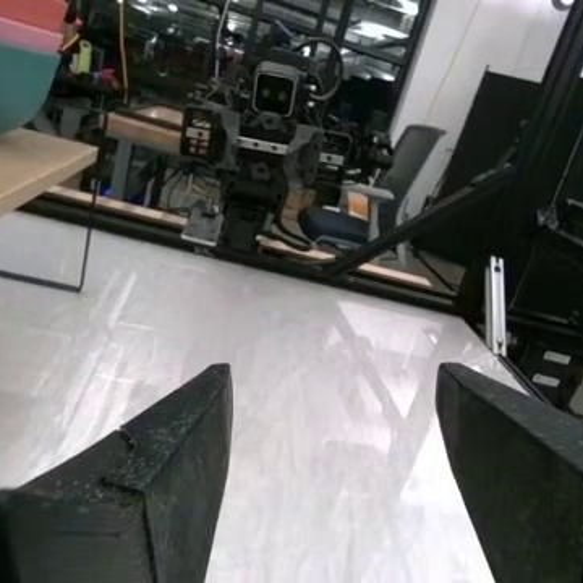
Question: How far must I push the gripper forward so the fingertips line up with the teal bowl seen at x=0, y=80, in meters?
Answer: 0.274 m

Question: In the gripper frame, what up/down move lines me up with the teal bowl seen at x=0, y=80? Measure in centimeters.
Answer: Up: 7.3 cm

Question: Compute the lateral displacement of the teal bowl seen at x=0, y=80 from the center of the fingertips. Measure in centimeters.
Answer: Left: 20.1 cm

